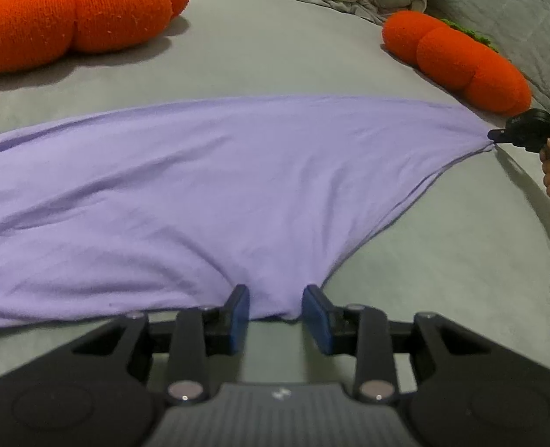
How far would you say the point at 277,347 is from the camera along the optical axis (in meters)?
0.153

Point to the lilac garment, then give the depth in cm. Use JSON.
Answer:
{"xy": [169, 197], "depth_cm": 18.6}

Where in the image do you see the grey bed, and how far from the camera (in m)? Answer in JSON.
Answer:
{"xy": [275, 62], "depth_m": 0.372}

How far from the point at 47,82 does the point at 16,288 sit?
0.705 ft

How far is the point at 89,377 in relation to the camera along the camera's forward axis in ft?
0.193

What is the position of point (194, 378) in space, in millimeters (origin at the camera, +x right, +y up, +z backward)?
(-18, -35, -66)

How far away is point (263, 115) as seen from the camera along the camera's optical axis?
27.2 centimetres

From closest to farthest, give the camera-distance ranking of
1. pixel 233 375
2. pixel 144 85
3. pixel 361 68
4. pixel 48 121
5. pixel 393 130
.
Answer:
pixel 233 375 < pixel 48 121 < pixel 144 85 < pixel 393 130 < pixel 361 68

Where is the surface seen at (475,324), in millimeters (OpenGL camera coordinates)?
(146, -75, -196)

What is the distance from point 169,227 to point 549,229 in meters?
0.485

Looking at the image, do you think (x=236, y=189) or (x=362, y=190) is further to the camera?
(x=362, y=190)

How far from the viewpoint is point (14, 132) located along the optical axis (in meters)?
0.167

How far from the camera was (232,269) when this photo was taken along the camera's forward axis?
0.549ft

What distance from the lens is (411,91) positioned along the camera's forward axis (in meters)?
0.466

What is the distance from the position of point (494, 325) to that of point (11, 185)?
35.0 centimetres

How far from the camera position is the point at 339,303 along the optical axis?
0.179 meters

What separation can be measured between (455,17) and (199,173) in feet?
3.504

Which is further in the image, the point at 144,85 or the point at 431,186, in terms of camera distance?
the point at 431,186

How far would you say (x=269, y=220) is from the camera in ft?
0.649
